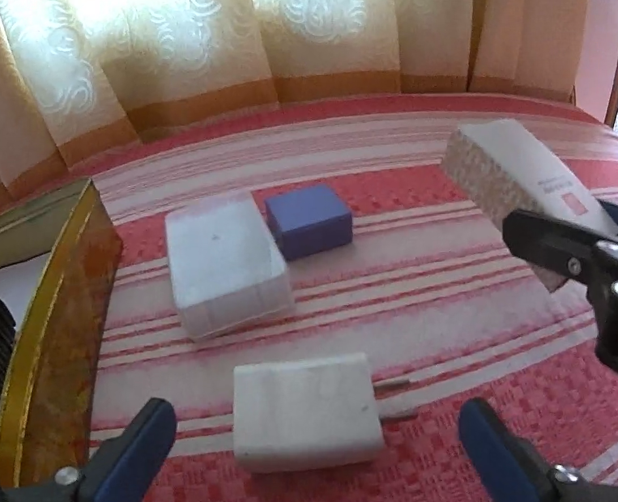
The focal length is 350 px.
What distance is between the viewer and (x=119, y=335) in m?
0.154

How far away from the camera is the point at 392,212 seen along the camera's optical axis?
207 mm

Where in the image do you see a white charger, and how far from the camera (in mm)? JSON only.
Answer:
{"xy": [307, 411], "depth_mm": 99}

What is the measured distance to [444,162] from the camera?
5.64 inches

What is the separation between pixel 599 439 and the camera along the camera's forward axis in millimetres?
90

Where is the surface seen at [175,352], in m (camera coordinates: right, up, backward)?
(-0.061, -0.044, -0.144)

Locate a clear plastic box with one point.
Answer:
(225, 264)

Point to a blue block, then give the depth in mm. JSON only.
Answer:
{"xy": [310, 221], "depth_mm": 175}

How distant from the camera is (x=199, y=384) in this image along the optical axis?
13.1 cm

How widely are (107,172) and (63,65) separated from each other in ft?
0.427

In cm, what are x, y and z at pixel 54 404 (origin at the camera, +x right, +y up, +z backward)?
(-9.9, -5.4, -9.7)

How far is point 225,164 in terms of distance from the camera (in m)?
0.276

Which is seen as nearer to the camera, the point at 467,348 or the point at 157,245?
the point at 467,348

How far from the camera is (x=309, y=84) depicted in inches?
14.28

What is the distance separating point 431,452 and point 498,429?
4.0cm

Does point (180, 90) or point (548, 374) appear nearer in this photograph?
point (548, 374)

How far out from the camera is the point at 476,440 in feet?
0.253

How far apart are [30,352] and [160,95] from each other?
317 mm

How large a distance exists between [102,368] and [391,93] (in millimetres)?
404

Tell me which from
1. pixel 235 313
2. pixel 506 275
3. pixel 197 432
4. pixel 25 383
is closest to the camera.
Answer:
pixel 25 383

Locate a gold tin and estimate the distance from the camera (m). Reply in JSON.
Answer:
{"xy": [55, 323], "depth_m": 0.114}
